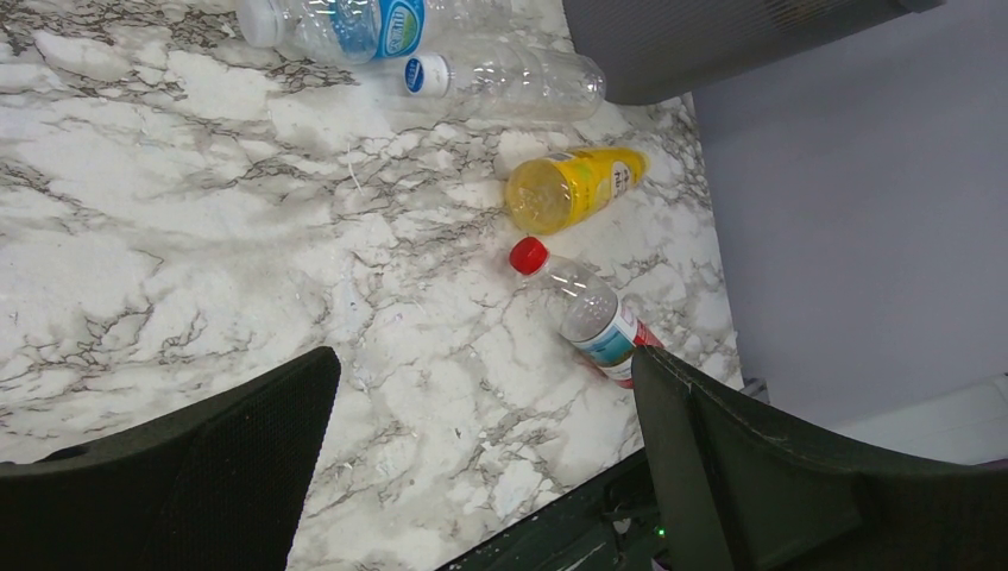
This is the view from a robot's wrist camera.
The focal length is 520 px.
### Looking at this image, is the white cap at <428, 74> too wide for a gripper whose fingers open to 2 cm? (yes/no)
Yes

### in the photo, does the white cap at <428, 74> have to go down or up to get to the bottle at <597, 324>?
Down

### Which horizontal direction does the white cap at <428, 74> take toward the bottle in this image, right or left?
Right

